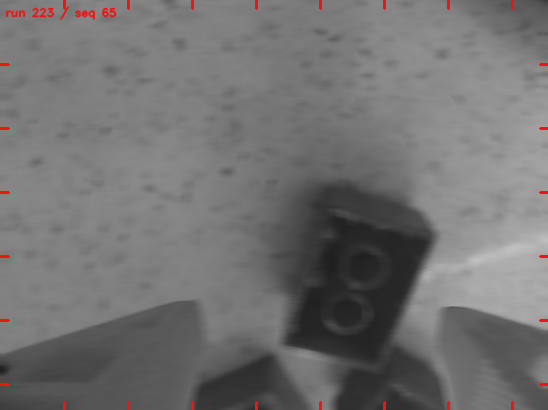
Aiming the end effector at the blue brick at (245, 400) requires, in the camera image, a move down.
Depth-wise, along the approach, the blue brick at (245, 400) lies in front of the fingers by 21 mm.
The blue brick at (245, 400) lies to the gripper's left.
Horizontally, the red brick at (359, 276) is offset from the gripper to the right.
